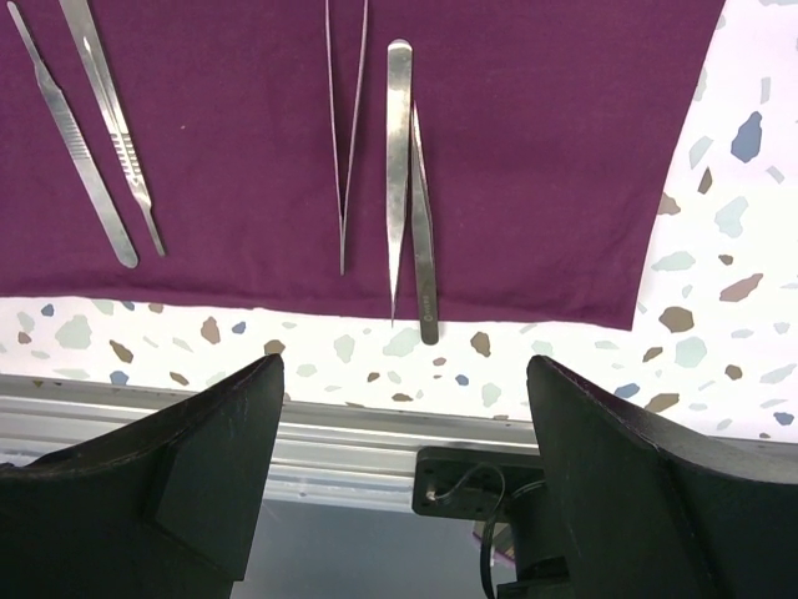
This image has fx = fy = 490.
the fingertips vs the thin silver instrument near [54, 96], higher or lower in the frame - Lower.
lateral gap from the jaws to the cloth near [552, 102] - Right 6.3 centimetres.
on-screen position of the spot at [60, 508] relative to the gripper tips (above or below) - Below.
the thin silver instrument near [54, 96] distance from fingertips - 20.9 centimetres.
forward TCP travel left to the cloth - 12.0 centimetres.
